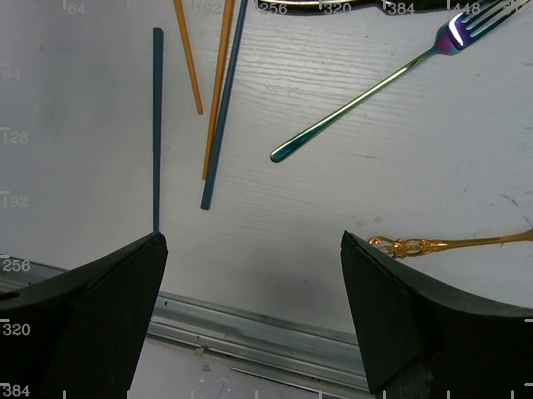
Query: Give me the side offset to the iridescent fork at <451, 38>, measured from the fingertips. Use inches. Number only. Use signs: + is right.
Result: 5.6
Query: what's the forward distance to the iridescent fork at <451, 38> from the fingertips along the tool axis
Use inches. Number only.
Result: 6.7
